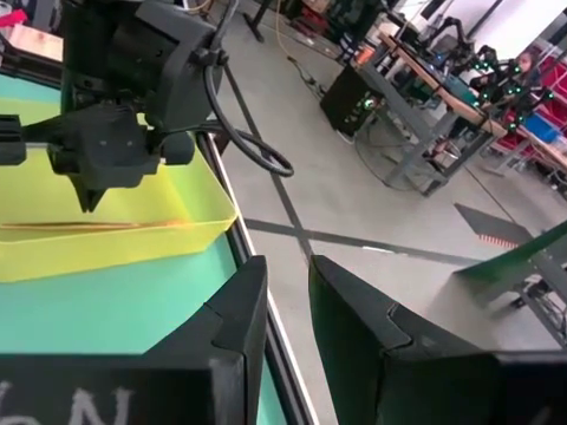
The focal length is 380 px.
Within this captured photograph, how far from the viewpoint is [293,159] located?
2820 millimetres

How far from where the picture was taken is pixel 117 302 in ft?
1.20

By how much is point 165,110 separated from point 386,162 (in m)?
3.71

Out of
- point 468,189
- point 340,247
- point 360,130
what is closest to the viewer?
point 340,247

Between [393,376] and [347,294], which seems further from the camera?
[347,294]

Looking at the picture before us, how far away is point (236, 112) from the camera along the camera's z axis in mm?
2854

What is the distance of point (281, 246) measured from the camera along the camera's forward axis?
2042 mm

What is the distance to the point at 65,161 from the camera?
31.8 centimetres

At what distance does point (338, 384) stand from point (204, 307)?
3.4 cm

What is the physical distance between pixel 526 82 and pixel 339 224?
2299 millimetres

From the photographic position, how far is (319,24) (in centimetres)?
571.5

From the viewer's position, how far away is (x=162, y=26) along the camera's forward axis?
0.25 metres

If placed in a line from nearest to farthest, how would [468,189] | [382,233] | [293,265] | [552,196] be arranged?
[293,265]
[382,233]
[468,189]
[552,196]

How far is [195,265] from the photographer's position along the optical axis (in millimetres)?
449

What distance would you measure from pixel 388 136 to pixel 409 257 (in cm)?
168.2

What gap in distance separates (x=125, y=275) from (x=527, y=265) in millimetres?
3141

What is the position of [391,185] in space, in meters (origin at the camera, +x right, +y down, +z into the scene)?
(0.954, -0.237, 3.494)

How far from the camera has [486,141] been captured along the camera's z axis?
11.461 ft

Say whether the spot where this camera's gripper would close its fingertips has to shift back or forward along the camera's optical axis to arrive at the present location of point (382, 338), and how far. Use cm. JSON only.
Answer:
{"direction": "back", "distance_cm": 4.4}

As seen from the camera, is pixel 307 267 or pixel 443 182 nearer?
pixel 307 267

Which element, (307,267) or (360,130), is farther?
(360,130)

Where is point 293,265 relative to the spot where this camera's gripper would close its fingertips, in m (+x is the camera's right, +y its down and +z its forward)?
(0.044, 0.251, 1.880)

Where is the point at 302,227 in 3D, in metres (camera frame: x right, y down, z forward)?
(0.110, 0.086, 2.282)

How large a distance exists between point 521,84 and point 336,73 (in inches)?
91.14

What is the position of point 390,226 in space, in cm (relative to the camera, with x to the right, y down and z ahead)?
(79.0, 10.1, 292.7)

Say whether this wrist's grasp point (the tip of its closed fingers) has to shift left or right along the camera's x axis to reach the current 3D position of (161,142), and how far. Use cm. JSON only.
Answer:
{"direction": "left", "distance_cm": 10.4}

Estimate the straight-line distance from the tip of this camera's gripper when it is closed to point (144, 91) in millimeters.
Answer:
218
